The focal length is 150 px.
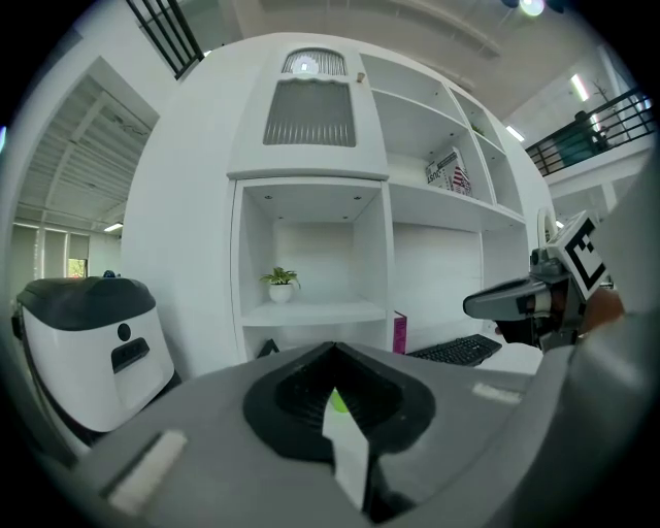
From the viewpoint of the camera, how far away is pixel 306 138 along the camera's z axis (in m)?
0.240

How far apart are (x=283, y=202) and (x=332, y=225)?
20.3 centimetres

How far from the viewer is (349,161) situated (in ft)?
0.804

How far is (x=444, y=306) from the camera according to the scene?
564mm

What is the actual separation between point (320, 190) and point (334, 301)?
24.3 cm

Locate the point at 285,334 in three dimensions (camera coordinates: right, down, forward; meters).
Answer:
(-0.156, 0.235, 0.487)

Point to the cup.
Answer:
(334, 402)

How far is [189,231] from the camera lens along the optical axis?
0.508 meters

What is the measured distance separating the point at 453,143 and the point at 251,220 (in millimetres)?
720

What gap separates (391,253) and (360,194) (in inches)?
5.21

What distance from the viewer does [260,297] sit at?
32.0 centimetres

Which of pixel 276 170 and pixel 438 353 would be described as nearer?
pixel 276 170

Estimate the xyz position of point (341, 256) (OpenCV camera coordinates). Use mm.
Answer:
(33, -28, 492)

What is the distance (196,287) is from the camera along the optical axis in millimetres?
508

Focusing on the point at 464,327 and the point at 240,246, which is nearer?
the point at 240,246

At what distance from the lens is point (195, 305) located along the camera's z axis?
0.506 m

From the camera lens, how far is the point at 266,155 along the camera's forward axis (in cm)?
22.8
